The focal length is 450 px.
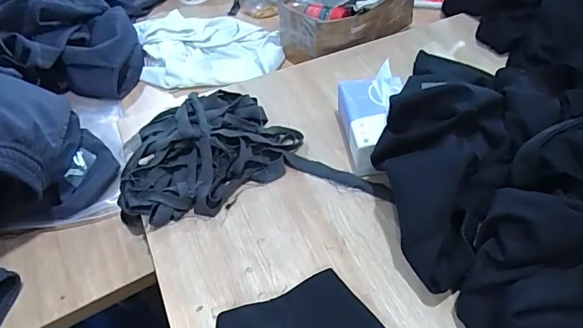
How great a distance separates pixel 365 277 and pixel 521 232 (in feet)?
0.492

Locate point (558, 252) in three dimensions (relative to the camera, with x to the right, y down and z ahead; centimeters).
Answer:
(22.3, 7.4, 37.4)

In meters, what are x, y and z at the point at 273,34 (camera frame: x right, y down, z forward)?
(-0.031, -0.224, 0.771)

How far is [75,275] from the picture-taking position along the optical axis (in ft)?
1.713

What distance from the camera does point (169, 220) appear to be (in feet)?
1.662

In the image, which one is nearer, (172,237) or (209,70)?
(172,237)

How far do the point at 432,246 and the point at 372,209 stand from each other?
95mm

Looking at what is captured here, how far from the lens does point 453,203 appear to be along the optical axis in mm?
443

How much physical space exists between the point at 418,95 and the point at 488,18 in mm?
339

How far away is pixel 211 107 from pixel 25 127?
204 mm

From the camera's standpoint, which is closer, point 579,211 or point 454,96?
point 579,211

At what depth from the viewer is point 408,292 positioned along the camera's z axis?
437 mm

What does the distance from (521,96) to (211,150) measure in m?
0.361

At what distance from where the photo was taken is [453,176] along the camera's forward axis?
44.6 centimetres

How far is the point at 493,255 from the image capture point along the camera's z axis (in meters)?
0.399

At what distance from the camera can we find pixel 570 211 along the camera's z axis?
0.371m

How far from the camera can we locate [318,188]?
53.2 centimetres

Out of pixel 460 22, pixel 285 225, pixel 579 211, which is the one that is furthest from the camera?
pixel 460 22

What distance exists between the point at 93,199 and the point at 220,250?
0.207 m

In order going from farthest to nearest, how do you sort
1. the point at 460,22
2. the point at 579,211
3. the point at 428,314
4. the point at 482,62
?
the point at 460,22, the point at 482,62, the point at 428,314, the point at 579,211

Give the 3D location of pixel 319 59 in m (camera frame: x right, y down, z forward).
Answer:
(0.044, -0.165, 0.706)

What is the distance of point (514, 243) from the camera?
0.392 m

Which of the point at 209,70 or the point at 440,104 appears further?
the point at 209,70
